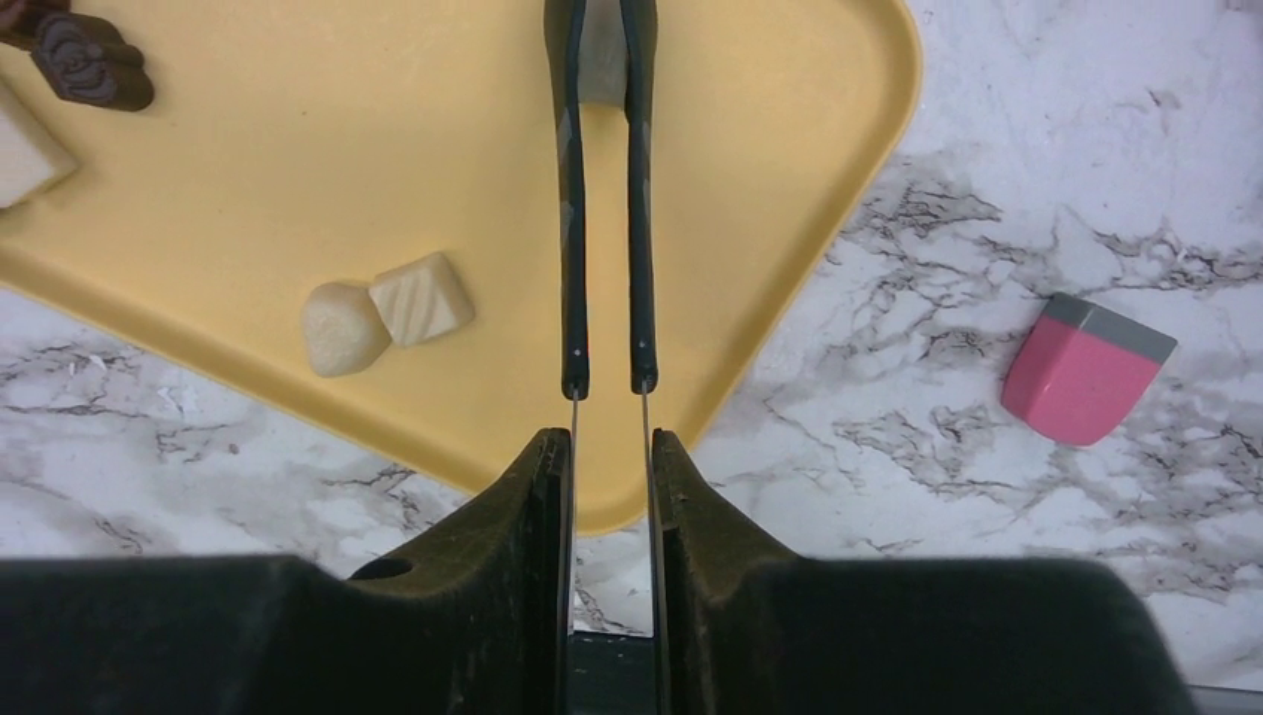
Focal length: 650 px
How far is the yellow tray located at x=340, y=149 located from the pink eraser located at x=1089, y=361? (in mm)
=> 276 mm
Can you estimate how wide the pink eraser actually is? (in mm)
=> 46 mm
